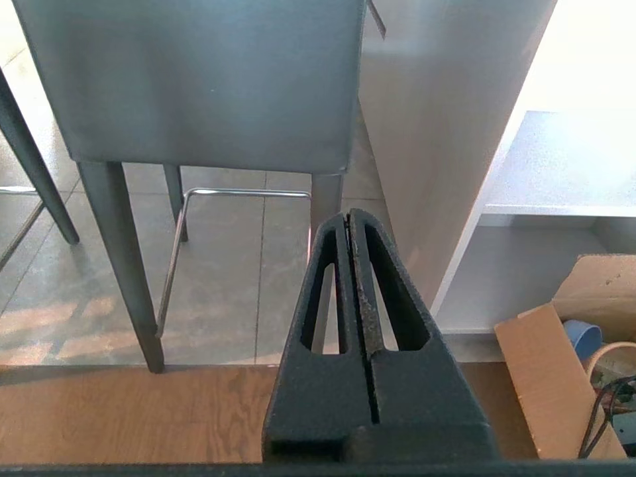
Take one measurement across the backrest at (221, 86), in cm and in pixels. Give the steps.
Actual size ≈ 36.9 cm
Opposite edges: (44, 86), (357, 86)
Size in the image = 357 − 44 = 313 px
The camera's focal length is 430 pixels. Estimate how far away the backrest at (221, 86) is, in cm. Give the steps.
Distance from the camera = focal length × actual size ÷ size in the image = 430 × 36.9 ÷ 313 = 50.7 cm
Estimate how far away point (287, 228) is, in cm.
127.4
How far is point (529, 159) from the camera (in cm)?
75.8
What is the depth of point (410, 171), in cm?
99.2
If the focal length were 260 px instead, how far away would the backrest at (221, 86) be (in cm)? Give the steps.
Distance from the camera = focal length × actual size ÷ size in the image = 260 × 36.9 ÷ 313 = 30.7 cm
